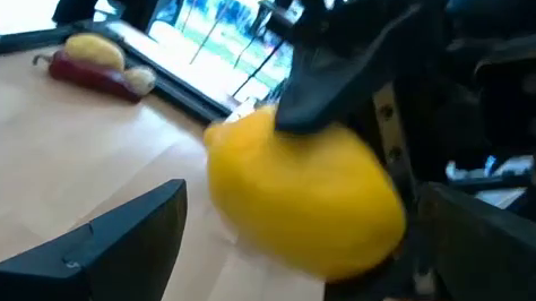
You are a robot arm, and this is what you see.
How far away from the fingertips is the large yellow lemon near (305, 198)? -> 0.7 cm
